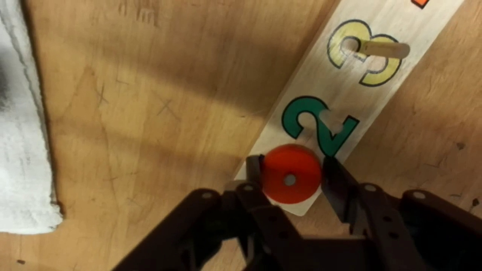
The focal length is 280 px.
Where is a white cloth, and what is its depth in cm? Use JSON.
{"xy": [31, 216], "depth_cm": 18.8}
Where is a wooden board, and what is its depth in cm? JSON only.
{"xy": [345, 82], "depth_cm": 15.9}
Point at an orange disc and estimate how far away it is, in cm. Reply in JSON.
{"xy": [292, 168], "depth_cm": 16.1}
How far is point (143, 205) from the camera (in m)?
0.195
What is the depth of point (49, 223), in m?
0.193
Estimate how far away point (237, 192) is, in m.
0.122
